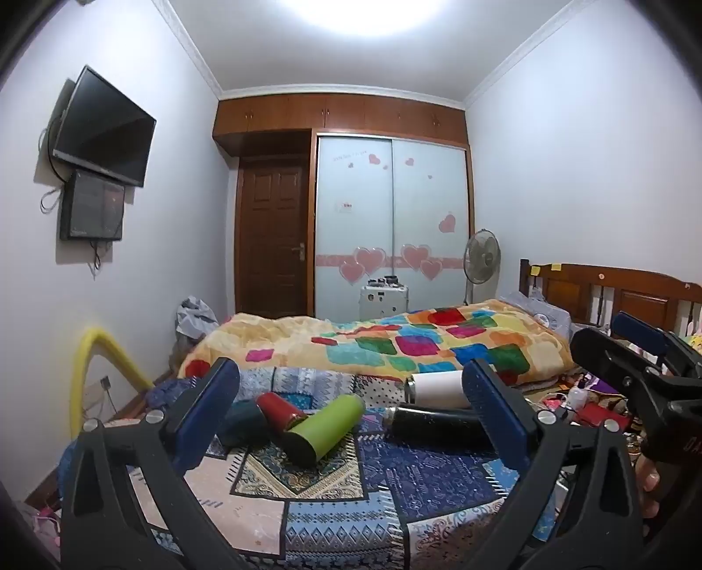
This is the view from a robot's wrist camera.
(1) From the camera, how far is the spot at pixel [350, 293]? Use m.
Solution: About 2.406 m
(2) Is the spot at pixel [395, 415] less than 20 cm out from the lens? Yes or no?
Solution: No
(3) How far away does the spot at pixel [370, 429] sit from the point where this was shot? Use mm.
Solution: About 450 mm
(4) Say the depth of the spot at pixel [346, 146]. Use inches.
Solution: About 89.9 in
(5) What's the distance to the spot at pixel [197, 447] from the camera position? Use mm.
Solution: About 70 mm
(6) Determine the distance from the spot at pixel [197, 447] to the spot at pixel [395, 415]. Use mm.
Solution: About 398 mm
